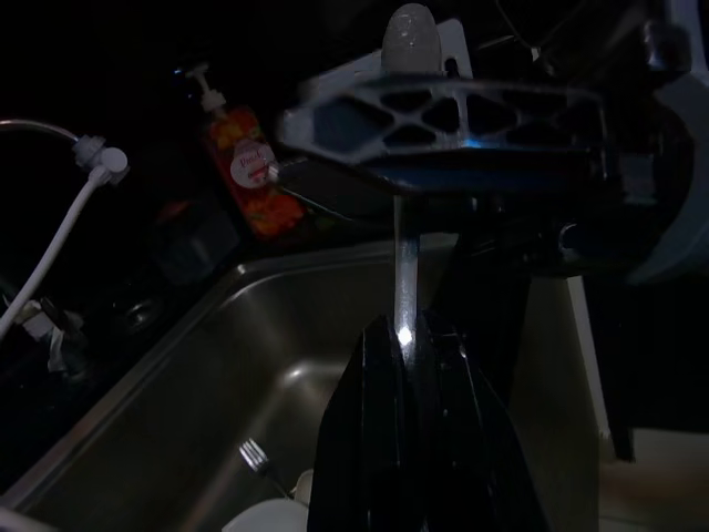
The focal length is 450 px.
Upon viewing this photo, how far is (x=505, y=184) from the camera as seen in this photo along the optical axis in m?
0.092

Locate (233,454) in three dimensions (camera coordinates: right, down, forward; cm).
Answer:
(-17.0, 26.7, 61.2)

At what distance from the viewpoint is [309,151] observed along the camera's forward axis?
0.095m

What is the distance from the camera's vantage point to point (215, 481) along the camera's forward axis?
0.587 meters

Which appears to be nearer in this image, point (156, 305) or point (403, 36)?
point (403, 36)

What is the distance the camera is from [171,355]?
1.877 feet

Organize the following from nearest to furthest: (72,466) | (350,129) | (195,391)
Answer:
(350,129) < (72,466) < (195,391)

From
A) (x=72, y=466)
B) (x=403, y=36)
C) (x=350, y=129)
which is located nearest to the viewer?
(x=350, y=129)

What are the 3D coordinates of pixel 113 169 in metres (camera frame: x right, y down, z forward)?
(-0.270, -0.102, 0.494)

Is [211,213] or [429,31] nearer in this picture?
[429,31]

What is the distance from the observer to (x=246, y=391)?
65.4 centimetres

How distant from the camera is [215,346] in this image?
0.623m

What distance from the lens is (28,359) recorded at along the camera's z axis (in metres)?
0.531

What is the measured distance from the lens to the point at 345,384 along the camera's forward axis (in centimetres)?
8.7

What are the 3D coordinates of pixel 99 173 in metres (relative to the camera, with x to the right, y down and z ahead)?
(-0.279, -0.094, 0.482)

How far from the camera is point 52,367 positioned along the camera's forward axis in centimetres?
48.0

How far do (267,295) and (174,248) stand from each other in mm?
151

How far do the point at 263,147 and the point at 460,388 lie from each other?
66.2 cm

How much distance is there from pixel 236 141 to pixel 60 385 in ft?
1.297

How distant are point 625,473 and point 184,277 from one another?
937mm

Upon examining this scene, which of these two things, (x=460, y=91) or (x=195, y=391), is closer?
(x=460, y=91)

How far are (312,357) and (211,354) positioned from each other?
0.158m

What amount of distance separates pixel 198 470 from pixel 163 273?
288 millimetres
